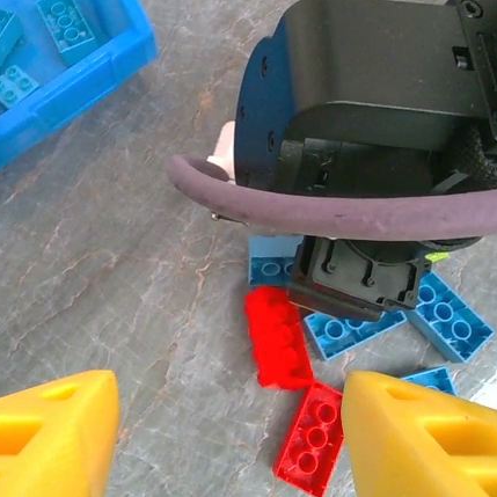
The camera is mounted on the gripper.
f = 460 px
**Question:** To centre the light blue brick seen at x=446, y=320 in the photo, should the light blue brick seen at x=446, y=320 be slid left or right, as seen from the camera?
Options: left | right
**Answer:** left

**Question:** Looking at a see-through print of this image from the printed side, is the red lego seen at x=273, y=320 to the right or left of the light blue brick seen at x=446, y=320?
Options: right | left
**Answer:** left

